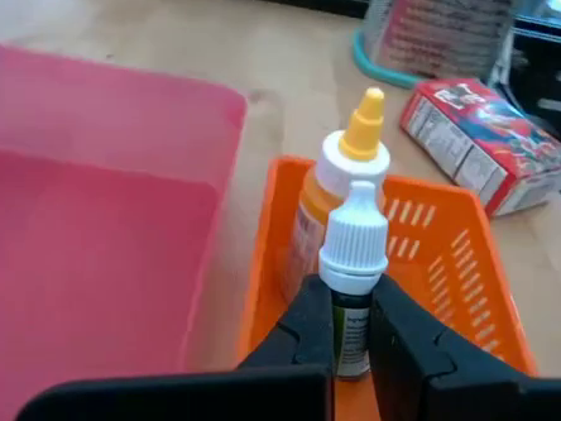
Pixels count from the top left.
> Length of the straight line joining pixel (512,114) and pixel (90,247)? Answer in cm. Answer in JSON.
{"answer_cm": 32}
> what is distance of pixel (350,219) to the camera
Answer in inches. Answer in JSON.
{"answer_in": 4}
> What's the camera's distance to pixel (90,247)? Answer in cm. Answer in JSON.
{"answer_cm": 23}
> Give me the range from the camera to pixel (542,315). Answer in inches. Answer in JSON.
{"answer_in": 9}
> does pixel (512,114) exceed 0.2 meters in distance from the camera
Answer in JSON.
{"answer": true}
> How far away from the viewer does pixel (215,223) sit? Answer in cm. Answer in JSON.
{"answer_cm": 25}
